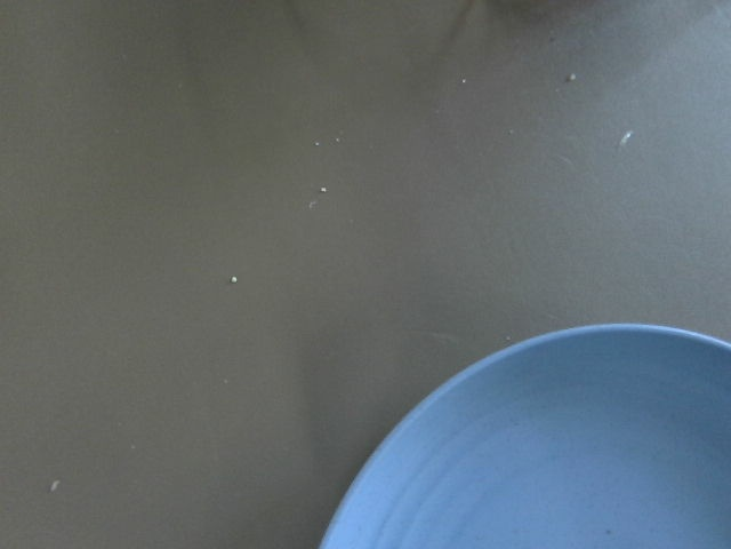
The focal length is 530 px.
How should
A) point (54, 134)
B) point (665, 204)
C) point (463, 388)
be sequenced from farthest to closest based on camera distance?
point (665, 204), point (54, 134), point (463, 388)

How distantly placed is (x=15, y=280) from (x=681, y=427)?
25.1 centimetres

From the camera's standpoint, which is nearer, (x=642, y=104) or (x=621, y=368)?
(x=621, y=368)

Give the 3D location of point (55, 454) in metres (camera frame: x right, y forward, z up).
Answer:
(-0.107, 0.183, -0.061)

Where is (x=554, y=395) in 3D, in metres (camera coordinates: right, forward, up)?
(0.069, 0.196, -0.043)

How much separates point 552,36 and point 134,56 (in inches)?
7.00

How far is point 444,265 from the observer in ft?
0.69

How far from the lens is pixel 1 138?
199 millimetres

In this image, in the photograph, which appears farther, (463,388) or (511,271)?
(511,271)

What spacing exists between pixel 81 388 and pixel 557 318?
0.18 meters

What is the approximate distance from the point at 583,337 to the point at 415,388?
63 mm

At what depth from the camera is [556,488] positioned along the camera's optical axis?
19.6 centimetres

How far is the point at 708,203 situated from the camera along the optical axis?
0.23m

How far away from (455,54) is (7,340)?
20.7 centimetres

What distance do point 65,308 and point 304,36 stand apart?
14.2cm

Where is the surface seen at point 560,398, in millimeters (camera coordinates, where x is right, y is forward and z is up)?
(72, 197, -45)

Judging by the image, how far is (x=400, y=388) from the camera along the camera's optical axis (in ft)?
0.66

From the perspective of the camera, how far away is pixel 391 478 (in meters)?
0.18

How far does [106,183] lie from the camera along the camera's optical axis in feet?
0.66

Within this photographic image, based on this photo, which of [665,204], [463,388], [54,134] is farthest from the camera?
[665,204]

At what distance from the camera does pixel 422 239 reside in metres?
0.21

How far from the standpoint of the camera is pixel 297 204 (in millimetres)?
209
